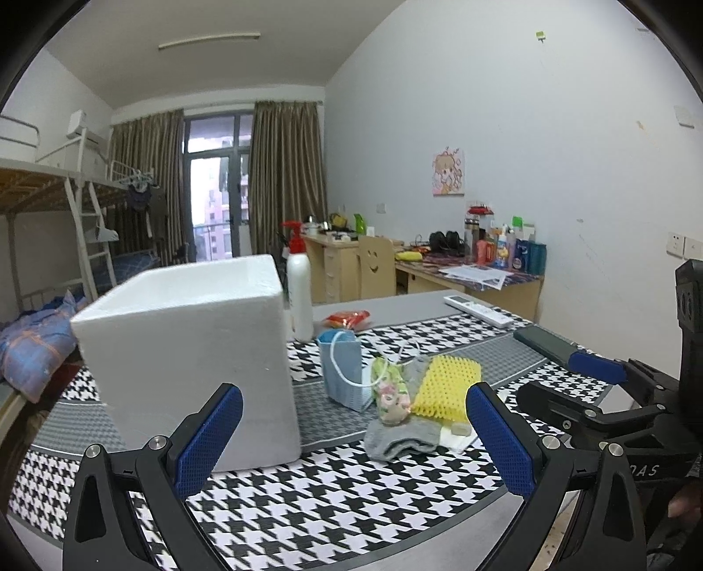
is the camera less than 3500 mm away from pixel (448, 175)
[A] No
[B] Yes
B
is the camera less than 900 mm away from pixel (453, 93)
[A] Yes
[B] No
B
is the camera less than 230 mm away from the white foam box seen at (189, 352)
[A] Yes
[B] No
A
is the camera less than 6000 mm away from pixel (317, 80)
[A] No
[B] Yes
B
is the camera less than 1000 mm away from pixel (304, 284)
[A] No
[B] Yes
B
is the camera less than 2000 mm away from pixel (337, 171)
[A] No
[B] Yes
A
